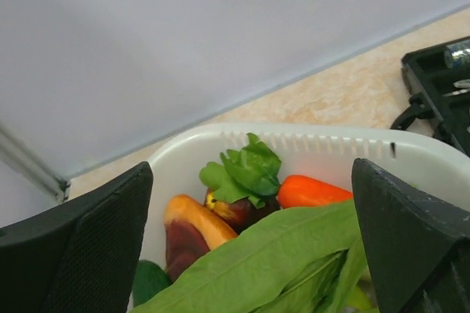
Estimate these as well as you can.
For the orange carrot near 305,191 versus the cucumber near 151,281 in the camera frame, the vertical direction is up.
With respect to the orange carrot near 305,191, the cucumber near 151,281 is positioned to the left in the frame.
